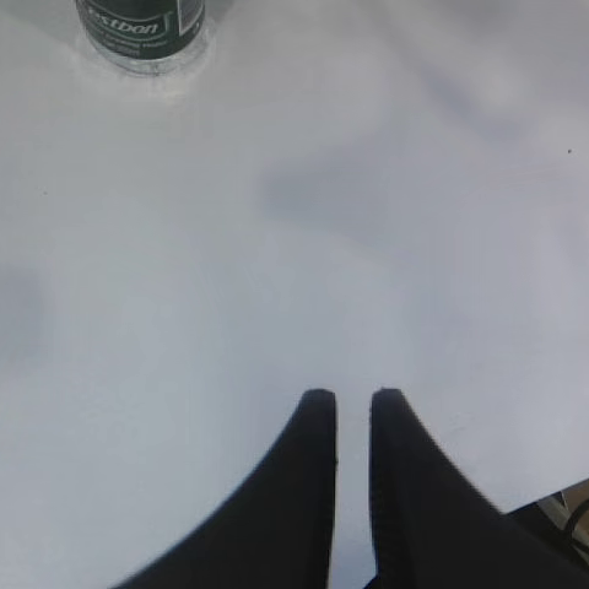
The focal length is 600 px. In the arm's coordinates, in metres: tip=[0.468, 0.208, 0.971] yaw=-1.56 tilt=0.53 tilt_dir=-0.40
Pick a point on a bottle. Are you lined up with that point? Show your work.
Bottle: at (150, 37)
Where the gripper would land: (260, 378)
Error right in the image ≈ -0.056 m
Error up in the image ≈ 0.154 m
Image right, in the arm's axes = (cos(yaw), sin(yaw)) = (cos(-1.56), sin(-1.56)) = (0.011, -1.000)
Image up, in the arm's axes = (-sin(yaw), cos(yaw)) = (1.000, 0.011)
Move = error right * image right + error up * image up = -0.056 * (0.011, -1.000) + 0.154 * (1.000, 0.011) = (0.153, 0.058) m
Goal = tip + move = (0.468, 0.208) + (0.153, 0.058) = (0.621, 0.266) m
Distance to move = sqrt(0.153^2 + 0.058^2) = 0.164 m
Lined up (within 0.02 m)? 0.164 >= 0.02, so no
